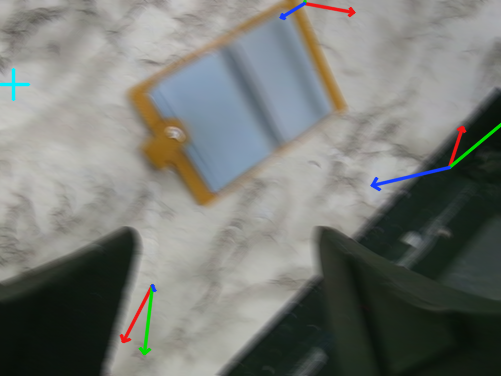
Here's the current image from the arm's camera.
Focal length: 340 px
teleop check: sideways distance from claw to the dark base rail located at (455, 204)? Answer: right 25.2cm
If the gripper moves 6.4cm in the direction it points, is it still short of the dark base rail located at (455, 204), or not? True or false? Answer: true
